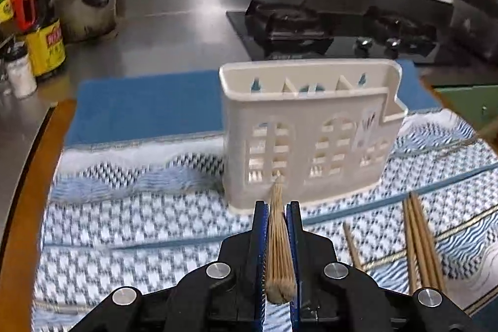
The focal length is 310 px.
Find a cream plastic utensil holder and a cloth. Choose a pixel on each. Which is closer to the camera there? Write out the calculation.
Cream plastic utensil holder: pixel (320, 125), depth ≈ 26.6 cm
Cloth: pixel (136, 210), depth ≈ 29.5 cm
Compare the depths: 26.6 < 29.5
Closer: cream plastic utensil holder
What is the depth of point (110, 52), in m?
0.646
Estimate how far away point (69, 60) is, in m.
0.603
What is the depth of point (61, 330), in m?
0.174
